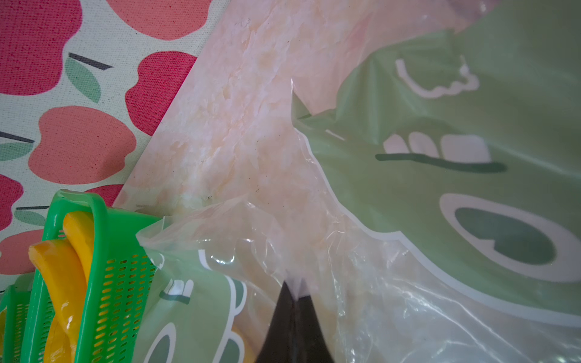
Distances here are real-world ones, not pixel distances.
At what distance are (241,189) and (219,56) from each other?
0.193 m

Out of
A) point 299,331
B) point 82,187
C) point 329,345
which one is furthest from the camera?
point 82,187

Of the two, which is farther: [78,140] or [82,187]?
[82,187]

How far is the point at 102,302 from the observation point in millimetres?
217

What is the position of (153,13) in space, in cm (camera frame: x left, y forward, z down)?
(19.6, 29.1, -21.9)

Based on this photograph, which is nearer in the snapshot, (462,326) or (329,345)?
(462,326)

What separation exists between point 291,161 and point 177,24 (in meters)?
0.288

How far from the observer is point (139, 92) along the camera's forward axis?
1.169 feet

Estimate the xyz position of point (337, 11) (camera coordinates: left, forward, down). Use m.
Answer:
(-0.047, 0.199, -0.151)

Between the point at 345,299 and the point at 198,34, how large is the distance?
40.4 centimetres

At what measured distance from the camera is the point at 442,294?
13.2 cm

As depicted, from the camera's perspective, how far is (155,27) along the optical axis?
0.304 metres

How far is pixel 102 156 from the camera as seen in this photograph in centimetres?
40.8

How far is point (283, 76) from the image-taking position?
22.7 centimetres

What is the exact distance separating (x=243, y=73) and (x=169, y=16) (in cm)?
15.8

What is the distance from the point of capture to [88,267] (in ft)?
0.783

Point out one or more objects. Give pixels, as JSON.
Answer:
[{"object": "bag", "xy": [471, 189]}]

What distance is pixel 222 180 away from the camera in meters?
0.262
